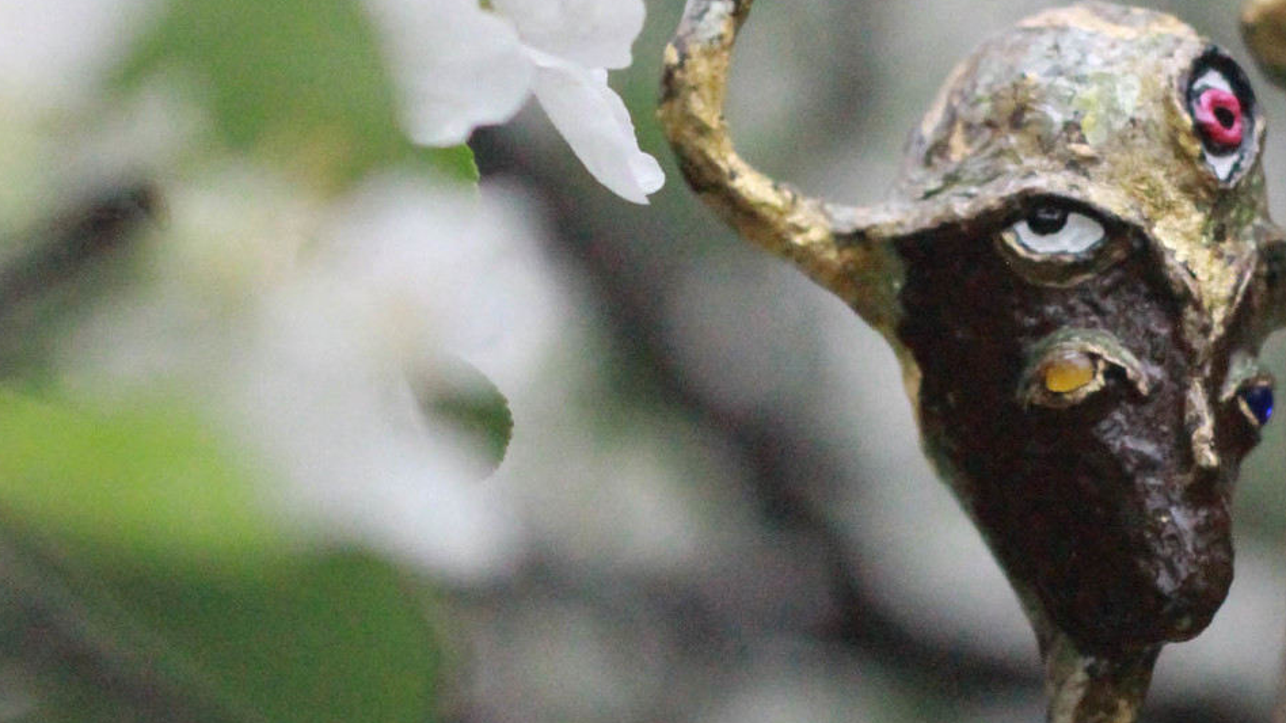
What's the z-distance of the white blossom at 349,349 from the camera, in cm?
approximately 30.1cm
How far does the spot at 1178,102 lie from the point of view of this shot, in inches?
approximately 16.6in
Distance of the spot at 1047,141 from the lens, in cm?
approximately 41.7cm
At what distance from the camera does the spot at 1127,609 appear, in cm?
approximately 41.4cm
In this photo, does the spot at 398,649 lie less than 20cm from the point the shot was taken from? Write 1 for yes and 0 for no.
0
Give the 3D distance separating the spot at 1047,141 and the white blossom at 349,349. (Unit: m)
approximately 0.133m
